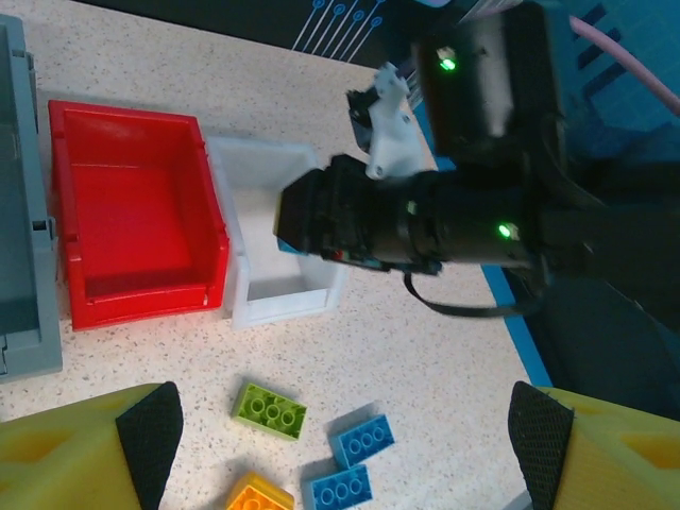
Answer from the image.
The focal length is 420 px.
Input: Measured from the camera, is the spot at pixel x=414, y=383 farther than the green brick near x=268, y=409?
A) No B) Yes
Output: B) Yes
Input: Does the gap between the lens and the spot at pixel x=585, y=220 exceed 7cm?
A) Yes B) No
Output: A) Yes
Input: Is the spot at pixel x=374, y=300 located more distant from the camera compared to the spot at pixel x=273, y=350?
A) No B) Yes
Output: B) Yes
